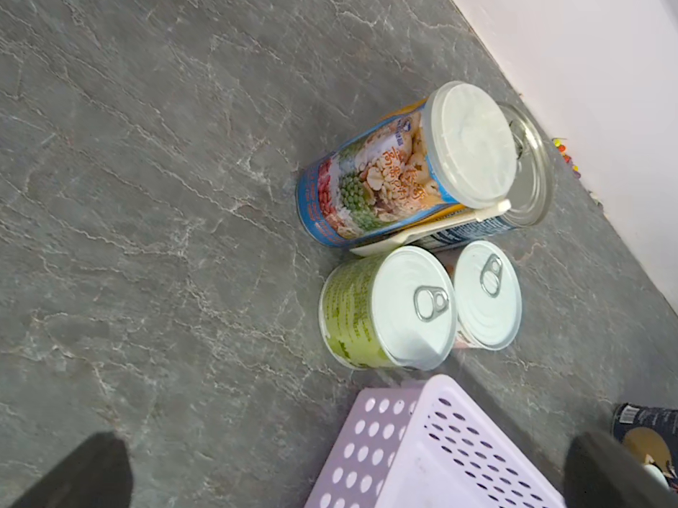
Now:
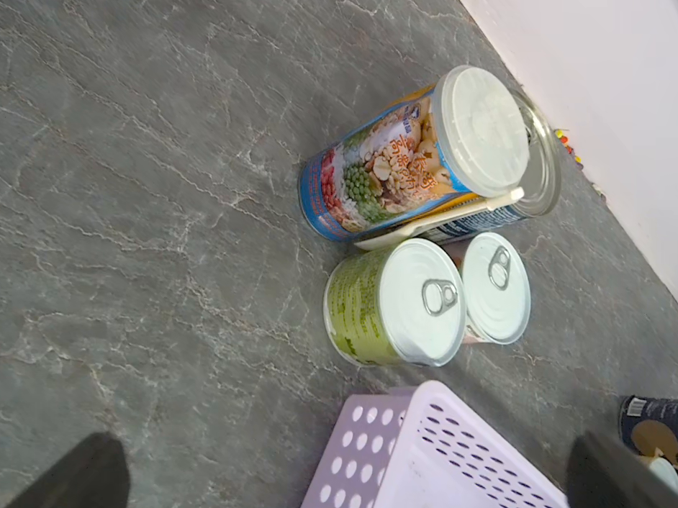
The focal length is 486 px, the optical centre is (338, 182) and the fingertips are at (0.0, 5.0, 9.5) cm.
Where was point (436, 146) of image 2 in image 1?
[426, 160]
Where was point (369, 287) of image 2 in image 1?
[362, 292]
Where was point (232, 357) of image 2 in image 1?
[228, 358]
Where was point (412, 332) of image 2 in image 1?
[403, 336]
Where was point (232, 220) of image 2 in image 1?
[231, 225]
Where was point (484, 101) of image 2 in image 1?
[472, 116]
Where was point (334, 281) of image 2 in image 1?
[329, 286]
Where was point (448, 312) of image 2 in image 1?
[439, 318]
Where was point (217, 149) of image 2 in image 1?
[217, 157]
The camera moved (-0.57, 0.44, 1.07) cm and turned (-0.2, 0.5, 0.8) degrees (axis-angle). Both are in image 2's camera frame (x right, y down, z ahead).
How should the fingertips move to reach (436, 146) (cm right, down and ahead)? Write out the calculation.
In image 1: (426, 160)
Lens distortion: small
With the camera's turn undone = (426, 160) rotated by (0.2, -0.5, -0.8) degrees = (421, 157)
Disparity in x = 421 - 436 = -15 px
Pixels from centre = 421 - 338 = 83 px
Depth = (focal length * move right - pixels from centre * move ahead) / disparity = (486 * (-0.57) - 83 * 1.07) / (-15) = (-277.02 - 88.81) / (-15) = -365.83 / (-15) = 24.4 cm
Right of the camera = (x - centre x) * depth / focal length = (436 - 338) * 24.4 / 486 = 4.9 cm
Down from the camera = (y - centre y) * depth / focal length = (146 - 182) * 24.4 / 486 = -1.8 cm
From the fingertips = (right, down, depth) - fingertips = (4.9, -1.8, 24.4) - (0.0, 5.0, 9.5) = (4.9, -6.8, 14.9) cm
If I closed now, would that point be between the fingertips? no
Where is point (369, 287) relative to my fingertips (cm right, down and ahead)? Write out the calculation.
In image 1: (362, 292)
Lens distortion: small
With the camera's turn undone = (362, 292) rotated by (0.2, -0.5, -0.8) degrees = (359, 290)
Disparity in x = 359 - 369 = -10 px
Pixels from centre = 359 - 338 = 21 px
Depth = (focal length * move right - pixels from centre * move ahead) / disparity = (486 * (-0.57) - 21 * 1.07) / (-10) = (-277.02 - 22.47) / (-10) = -299.49 / (-10) = 29.9 cm
Right of the camera ≈ 1.9 cm
Down from the camera ≈ 6.0 cm
From the fingertips = (right, down, depth) - fingertips = (1.9, 6.0, 29.9) - (0.0, 5.0, 9.5) = (1.9, 1.0, 20.4) cm
If I closed now, would that point be between the fingertips? no
